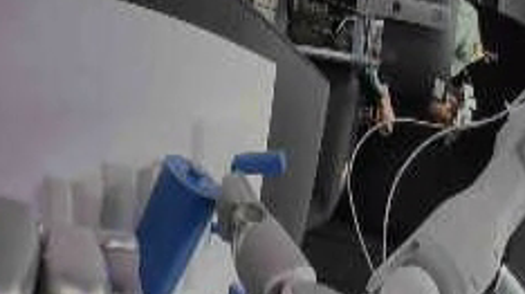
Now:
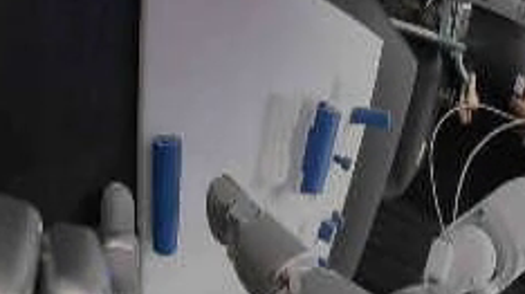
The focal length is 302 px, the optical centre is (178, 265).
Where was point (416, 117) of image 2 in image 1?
[333, 140]
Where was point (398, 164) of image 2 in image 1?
[320, 191]
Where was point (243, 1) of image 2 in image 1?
out of view
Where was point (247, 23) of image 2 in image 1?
out of view
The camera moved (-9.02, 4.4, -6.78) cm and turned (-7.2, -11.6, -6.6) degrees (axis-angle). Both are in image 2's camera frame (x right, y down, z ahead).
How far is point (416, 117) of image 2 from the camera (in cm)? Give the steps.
Match in image 1: (333, 140)
Lens distortion: too large to triangulate
Depth ~ 110.4 cm
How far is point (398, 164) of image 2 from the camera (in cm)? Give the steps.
Match in image 1: (320, 191)
Lens distortion: too large to triangulate
Depth ~ 125.1 cm
